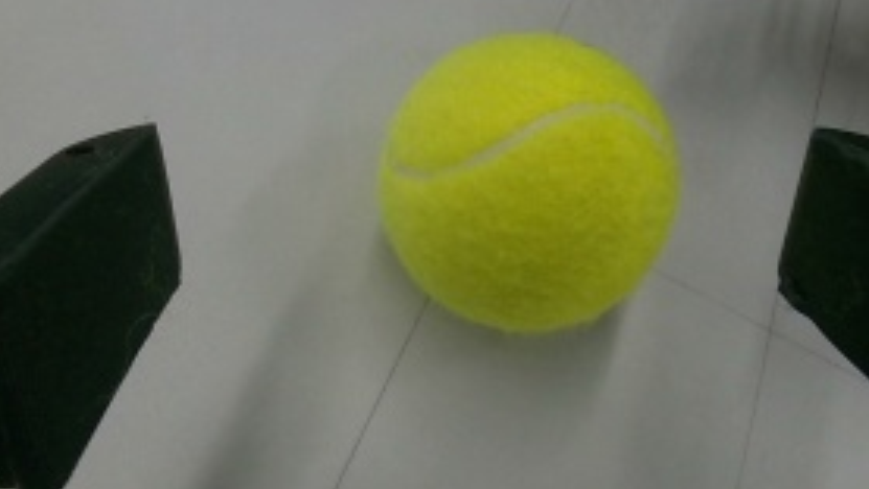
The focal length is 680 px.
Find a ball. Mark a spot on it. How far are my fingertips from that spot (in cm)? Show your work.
Where the fingertips would meet: pixel (466, 187), depth ~ 10.8 cm
Ball: pixel (531, 180), depth ~ 12.5 cm
Ahead = object depth - fingertip depth = 12.5 - 10.8 = 1.7 cm
Right of the fingertips ~ 1.3 cm
Down from the fingertips ~ -0.2 cm
Total distance = sqrt(ahead**2 + right**2 + down**2) = sqrt(1.7**2 + 1.3**2 + (-0.2)**2) = 2.1 cm
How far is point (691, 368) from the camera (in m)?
0.184
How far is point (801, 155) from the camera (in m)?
0.226
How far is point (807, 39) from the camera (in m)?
0.251
